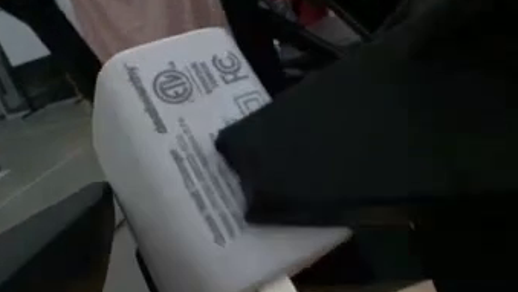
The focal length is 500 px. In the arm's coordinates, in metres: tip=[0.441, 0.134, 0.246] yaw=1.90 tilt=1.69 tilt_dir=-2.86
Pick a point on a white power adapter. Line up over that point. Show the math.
White power adapter: pixel (188, 184)
Where the gripper would land: (265, 201)
Gap right in the image ≈ -0.012 m
Gap up in the image ≈ -0.012 m, ignoring height (the point only appears above the landing spot because of the viewpoint)
Image right, in the arm's axes = (cos(yaw), sin(yaw)) = (cos(1.90), sin(1.90)) = (-0.323, 0.946)
Image up, in the arm's axes = (-sin(yaw), cos(yaw)) = (-0.946, -0.323)
Move = gap right × image right + gap up × image up = -0.012 × (-0.323, 0.946) + (-0.012) × (-0.946, -0.323) = (0.015, -0.007) m
New position = tip + move = (0.441, 0.134) + (0.015, -0.007) = (0.456, 0.127) m
Length of the move = √(0.015² + (-0.007)²) = 0.017 m
Lined up already (within 0.02 m)? 0.017 < 0.02, so yes
